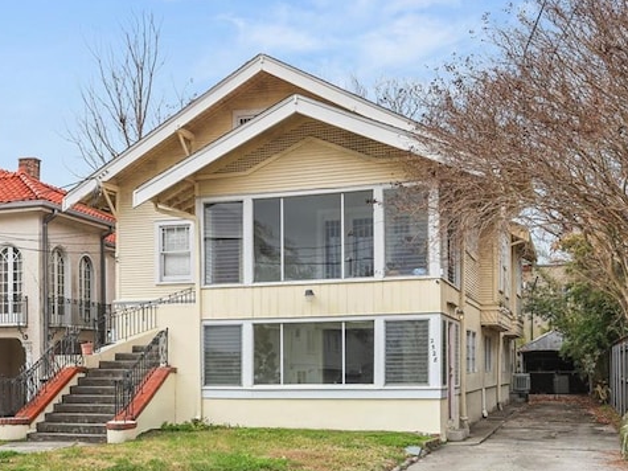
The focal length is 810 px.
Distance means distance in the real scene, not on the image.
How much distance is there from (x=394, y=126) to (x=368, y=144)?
84cm

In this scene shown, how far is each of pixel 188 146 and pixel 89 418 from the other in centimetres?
708

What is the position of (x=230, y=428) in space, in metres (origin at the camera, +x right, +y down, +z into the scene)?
(-1.69, 3.90, 16.32)

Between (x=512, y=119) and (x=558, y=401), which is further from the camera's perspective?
(x=558, y=401)

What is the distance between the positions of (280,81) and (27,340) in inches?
374

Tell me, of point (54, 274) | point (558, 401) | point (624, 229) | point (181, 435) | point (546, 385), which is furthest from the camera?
point (546, 385)

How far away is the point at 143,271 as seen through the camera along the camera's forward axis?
19.4 meters

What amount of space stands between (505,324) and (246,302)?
35.3 ft

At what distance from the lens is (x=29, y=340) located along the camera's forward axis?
2089 centimetres

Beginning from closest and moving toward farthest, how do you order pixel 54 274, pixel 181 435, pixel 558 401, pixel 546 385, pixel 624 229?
pixel 624 229, pixel 181 435, pixel 54 274, pixel 558 401, pixel 546 385

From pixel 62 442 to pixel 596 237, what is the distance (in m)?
9.91

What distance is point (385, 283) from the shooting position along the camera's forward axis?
52.0ft

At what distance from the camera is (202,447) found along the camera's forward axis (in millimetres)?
12984

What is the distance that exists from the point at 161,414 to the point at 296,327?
3261mm

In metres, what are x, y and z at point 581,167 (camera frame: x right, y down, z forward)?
(3.46, -0.88, 10.71)

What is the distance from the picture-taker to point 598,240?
12678 millimetres

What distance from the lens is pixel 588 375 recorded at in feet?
107

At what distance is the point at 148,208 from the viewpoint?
19603 millimetres

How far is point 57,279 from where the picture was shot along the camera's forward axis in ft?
72.3

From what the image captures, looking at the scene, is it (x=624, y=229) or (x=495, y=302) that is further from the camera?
(x=495, y=302)

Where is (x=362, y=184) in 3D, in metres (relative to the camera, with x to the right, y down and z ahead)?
(0.96, -1.00, 16.09)

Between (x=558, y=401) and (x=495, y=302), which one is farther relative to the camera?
(x=558, y=401)

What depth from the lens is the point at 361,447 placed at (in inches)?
515
